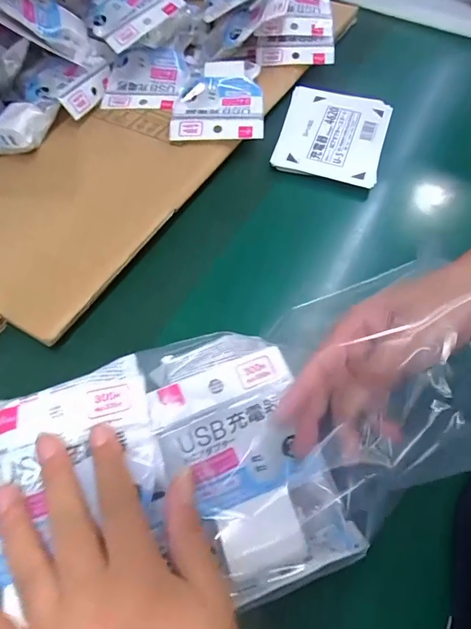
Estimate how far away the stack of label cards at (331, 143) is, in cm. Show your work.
Opposite edges: (283, 124), (383, 146)
Real size ≈ 11.7 cm
Size in pixels = √((383 − 283)² + (146 − 124)²) = 102 px
Focal length ≈ 400 px
Depth = focal length × real size / size in pixels = 400 × 11.7 / 102 = 45.9 cm
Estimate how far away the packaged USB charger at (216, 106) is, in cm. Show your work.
Opposite edges: (173, 104), (263, 104)
Real size ≈ 10.0 cm
Size in pixels = 263 − 173 = 90 px
Depth = focal length × real size / size in pixels = 400 × 10.0 / 90 = 44.4 cm
